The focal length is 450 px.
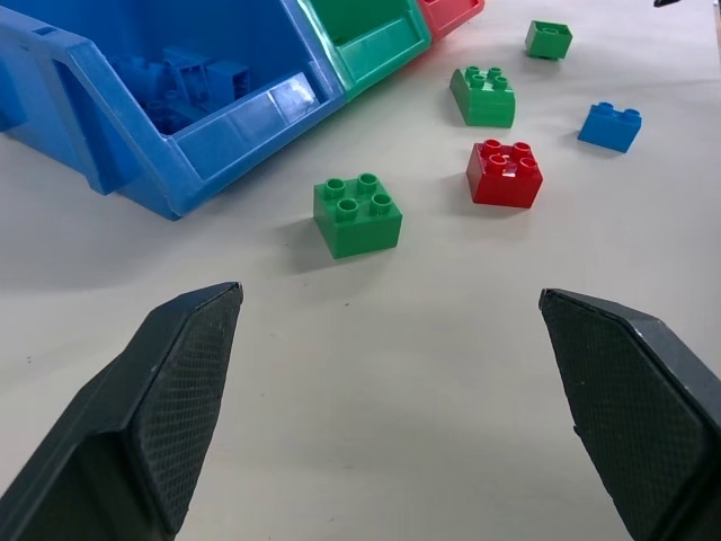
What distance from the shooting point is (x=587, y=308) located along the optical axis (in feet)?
0.277

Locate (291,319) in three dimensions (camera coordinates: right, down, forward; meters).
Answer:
(-0.026, 0.018, 0.173)

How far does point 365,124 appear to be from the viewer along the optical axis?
0.921ft

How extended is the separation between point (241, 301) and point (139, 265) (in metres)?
0.106

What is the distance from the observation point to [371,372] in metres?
0.157

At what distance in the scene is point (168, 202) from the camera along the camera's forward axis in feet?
0.569

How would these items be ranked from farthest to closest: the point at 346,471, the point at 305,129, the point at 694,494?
the point at 305,129 → the point at 346,471 → the point at 694,494

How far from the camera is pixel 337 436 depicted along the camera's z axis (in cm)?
13.9

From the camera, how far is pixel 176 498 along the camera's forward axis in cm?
6.7

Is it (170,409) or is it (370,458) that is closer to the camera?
(170,409)

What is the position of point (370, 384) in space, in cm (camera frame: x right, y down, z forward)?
(0.4, 3.9, 15.3)

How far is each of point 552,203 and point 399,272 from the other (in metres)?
0.104

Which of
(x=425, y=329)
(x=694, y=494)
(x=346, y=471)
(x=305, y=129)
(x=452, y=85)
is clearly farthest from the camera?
(x=452, y=85)

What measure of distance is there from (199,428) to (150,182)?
14.3 cm

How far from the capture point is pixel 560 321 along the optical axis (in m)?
0.094

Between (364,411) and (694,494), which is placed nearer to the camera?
(694,494)

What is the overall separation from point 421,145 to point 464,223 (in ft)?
0.238

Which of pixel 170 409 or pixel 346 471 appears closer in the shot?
pixel 170 409

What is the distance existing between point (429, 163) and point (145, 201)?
0.151 metres

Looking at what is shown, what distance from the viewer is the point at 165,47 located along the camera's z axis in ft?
0.891

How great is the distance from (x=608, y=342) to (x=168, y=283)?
16.1 centimetres

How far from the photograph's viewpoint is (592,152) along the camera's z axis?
0.915 ft

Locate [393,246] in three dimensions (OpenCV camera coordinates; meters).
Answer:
(0.015, -0.012, 0.203)
